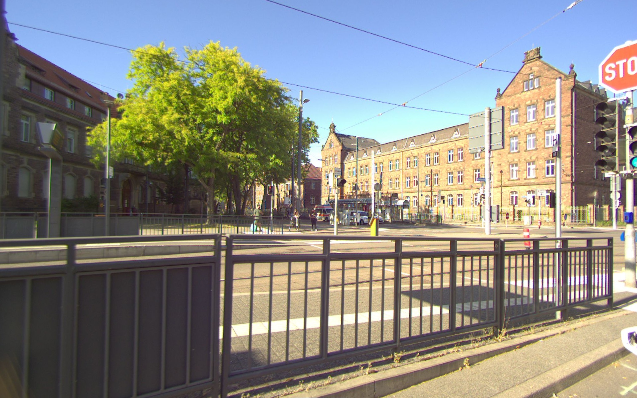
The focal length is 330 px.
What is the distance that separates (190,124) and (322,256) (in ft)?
69.6

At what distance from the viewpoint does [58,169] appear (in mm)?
10455

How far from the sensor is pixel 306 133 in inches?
1798

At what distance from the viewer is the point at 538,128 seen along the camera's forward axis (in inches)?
1744

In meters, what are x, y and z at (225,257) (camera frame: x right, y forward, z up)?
(-2.73, 9.36, -1.55)

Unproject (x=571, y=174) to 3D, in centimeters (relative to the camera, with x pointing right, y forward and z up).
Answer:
(3202, 4178, 326)

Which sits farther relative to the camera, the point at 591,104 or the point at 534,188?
the point at 534,188

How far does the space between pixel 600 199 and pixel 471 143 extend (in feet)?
134

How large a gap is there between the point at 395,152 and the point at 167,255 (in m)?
64.1

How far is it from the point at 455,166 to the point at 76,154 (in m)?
54.4

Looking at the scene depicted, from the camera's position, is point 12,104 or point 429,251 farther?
point 12,104

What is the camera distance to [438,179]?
5957 centimetres

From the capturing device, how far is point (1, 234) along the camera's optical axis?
9.89 metres

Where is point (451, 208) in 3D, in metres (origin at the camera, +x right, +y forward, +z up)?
(21.46, 53.56, -1.09)

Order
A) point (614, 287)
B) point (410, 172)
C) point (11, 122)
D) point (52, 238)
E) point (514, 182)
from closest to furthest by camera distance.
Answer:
point (614, 287)
point (52, 238)
point (11, 122)
point (514, 182)
point (410, 172)

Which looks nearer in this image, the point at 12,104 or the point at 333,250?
the point at 333,250

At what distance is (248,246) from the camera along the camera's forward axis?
11.5m

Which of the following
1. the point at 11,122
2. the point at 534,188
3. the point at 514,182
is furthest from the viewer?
the point at 514,182

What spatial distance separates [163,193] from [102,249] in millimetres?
44147

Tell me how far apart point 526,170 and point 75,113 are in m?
57.2

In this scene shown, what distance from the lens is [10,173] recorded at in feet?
91.6

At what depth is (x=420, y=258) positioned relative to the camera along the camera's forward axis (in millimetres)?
9633

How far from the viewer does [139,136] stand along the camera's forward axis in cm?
1963
